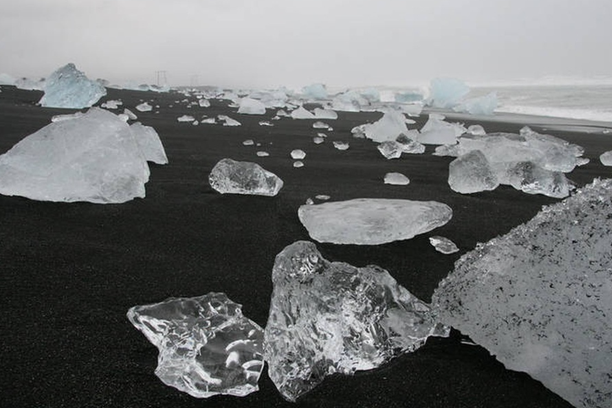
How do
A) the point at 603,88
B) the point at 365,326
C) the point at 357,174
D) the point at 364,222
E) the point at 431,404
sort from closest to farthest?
the point at 431,404 < the point at 365,326 < the point at 364,222 < the point at 357,174 < the point at 603,88

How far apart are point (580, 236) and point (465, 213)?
1.35 meters

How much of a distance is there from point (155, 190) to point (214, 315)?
159 cm

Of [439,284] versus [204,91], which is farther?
[204,91]

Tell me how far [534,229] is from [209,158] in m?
2.88

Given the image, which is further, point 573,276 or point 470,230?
point 470,230

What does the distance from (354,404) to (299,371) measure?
0.15m

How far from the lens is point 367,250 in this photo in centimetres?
174

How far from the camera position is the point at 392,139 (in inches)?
185

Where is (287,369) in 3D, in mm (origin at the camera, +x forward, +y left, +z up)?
(957, 44, -393)

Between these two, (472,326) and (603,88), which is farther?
(603,88)

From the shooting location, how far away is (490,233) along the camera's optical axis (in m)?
1.98

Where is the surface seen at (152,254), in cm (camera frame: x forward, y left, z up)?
(162, 62, -20)

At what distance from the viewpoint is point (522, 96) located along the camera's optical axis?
19.1 m

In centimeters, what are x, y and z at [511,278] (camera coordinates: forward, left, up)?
(105, -54, -20)

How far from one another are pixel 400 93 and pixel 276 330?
1883 centimetres

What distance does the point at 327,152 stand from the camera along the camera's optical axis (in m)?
4.10

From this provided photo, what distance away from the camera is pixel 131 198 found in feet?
7.44

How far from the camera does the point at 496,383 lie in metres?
0.99

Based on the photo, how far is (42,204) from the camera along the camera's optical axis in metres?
2.12

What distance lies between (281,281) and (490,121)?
9.36m

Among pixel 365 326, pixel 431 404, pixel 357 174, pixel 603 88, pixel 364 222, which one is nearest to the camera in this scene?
pixel 431 404

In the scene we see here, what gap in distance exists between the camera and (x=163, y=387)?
932mm
